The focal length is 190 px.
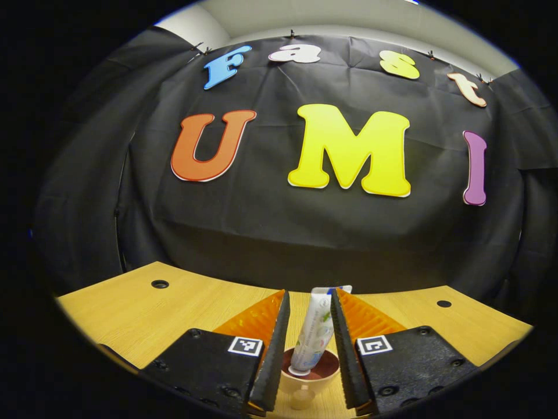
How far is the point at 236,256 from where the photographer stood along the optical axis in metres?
0.496

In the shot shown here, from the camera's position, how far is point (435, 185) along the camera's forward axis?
402 mm

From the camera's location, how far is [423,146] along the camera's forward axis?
16.09 inches

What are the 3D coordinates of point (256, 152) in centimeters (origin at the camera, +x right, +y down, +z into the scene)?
(-6.9, -18.1, 49.8)

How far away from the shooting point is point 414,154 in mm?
416

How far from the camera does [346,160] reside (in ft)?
1.498

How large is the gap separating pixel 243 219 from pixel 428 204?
531 millimetres

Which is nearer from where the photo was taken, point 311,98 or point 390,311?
point 390,311

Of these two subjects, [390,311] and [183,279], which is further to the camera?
[183,279]

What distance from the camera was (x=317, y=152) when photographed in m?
0.471

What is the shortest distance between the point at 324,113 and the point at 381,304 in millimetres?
617

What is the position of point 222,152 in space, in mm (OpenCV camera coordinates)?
(-172, -187, 510)

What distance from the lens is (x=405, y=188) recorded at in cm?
42.3

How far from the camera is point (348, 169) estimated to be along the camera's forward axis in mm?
456

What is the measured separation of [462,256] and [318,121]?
701mm

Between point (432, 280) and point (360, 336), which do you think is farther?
point (432, 280)

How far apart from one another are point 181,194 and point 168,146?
211 millimetres

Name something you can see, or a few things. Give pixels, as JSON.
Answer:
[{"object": "white toothpaste tube", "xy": [314, 331]}, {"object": "tan cup", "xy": [310, 375]}]
